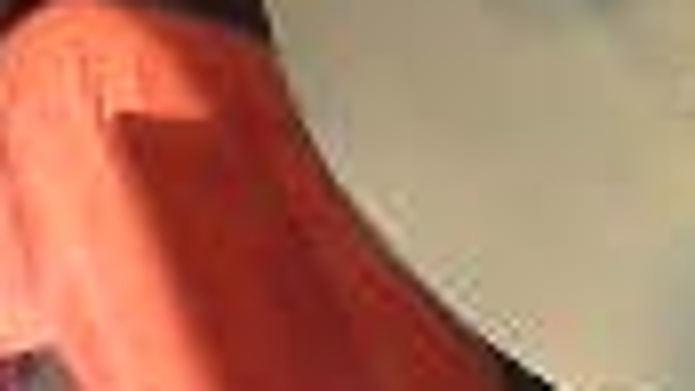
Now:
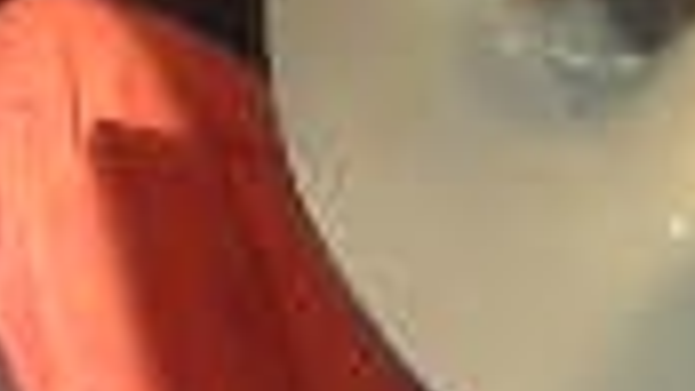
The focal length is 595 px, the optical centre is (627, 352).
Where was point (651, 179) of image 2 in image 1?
[684, 69]
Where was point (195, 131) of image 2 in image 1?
[219, 115]
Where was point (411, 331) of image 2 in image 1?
[444, 269]
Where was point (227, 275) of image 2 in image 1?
[267, 251]
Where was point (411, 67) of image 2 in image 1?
out of view
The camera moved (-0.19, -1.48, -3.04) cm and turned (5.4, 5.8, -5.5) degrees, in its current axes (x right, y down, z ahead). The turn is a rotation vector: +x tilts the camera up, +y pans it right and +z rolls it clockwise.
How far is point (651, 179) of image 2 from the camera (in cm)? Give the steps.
Same point in image 1: (684, 69)
Lens distortion: too large to triangulate
Estimated depth ≈ 30.6 cm
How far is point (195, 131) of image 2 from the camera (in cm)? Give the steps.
Same point in image 1: (219, 115)
Lens distortion: too large to triangulate
Estimated depth ≈ 74.2 cm
